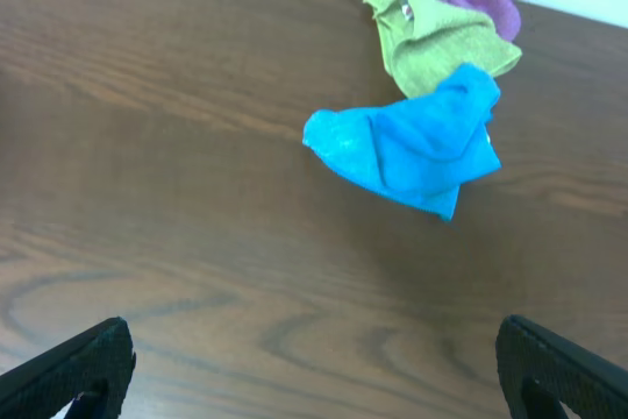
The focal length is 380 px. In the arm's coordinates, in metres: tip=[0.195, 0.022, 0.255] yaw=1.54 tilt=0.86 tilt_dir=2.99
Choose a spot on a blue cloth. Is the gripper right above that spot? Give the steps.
Blue cloth: at (408, 149)
Spot straight below the gripper: (267, 369)
Error right in the picture ~ 0.145 m
Error up in the picture ~ 0.227 m
Picture right, in the arm's axes = (cos(yaw), sin(yaw)) = (cos(1.54), sin(1.54)) = (0.031, 1.000)
Picture up, in the arm's axes = (-sin(yaw), cos(yaw)) = (-1.000, 0.031)
Move = error right * picture right + error up * picture up = 0.145 * (0.031, 1.000) + 0.227 * (-1.000, 0.031) = (-0.223, 0.152) m
Goal = tip + move = (0.195, 0.022) + (-0.223, 0.152) = (-0.028, 0.174) m
Distance to move = sqrt((-0.223)**2 + 0.152**2) = 0.270 m
Lined up (within 0.02 m)? 0.270 >= 0.02, so no
